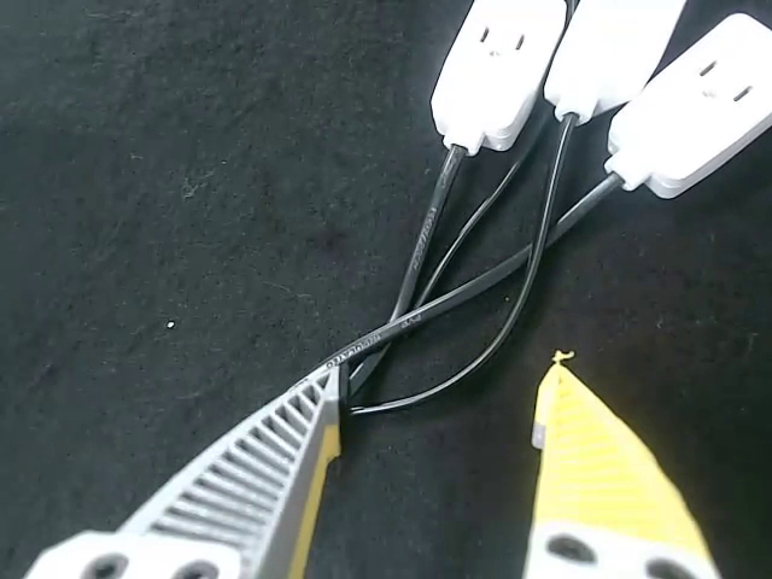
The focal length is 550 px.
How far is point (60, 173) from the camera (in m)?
0.223
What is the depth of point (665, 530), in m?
0.080
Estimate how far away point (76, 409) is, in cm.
19.4
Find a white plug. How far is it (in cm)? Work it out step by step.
Position in the image: (497, 63)
Endpoints: (450, 52), (539, 86)
Size in pixels = √((539 - 450)² + (86 - 52)²) = 95 px
Physical size ≈ 3.0 cm
Depth = focal length · physical size / size in pixels = 550 · 3.0 / 95 = 17.4 cm
